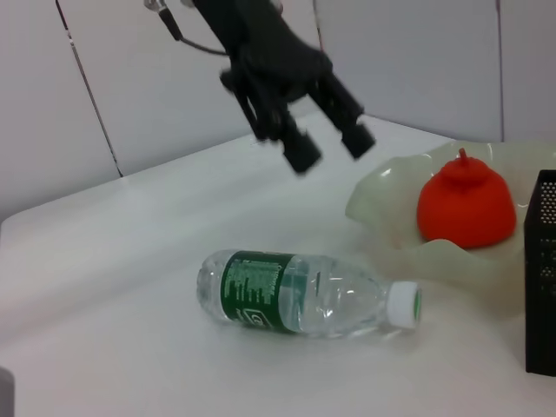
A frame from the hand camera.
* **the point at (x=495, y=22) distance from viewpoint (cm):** 60.2
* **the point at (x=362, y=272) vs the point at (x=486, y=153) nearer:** point at (x=362, y=272)
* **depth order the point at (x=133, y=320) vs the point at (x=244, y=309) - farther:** point at (x=133, y=320)
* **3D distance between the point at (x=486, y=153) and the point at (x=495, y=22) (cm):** 16.8
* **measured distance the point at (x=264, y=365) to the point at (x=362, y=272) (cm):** 10.3
